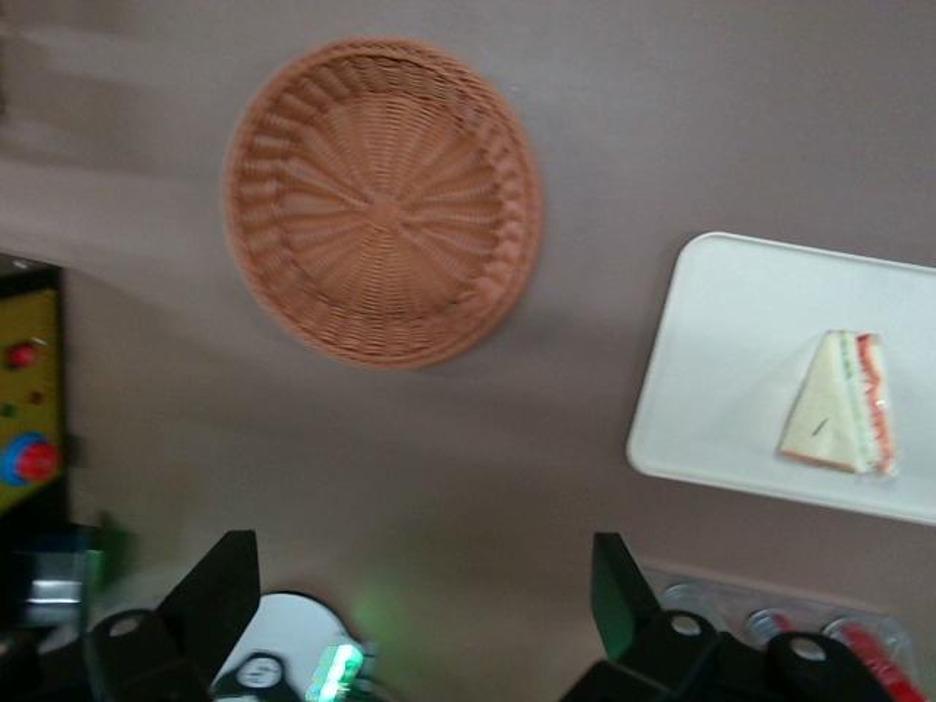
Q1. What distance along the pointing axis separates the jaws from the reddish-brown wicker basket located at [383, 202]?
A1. 414 mm more.

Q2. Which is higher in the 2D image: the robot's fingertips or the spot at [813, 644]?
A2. The robot's fingertips are higher in the 2D image.

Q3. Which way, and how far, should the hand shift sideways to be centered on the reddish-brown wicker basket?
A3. Roughly 71 mm to the left.

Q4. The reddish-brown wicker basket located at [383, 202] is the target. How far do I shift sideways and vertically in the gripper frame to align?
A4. The gripper should go 71 mm to the left and 137 mm up.

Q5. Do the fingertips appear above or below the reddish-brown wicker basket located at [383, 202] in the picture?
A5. The fingertips appear below the reddish-brown wicker basket located at [383, 202] in the picture.

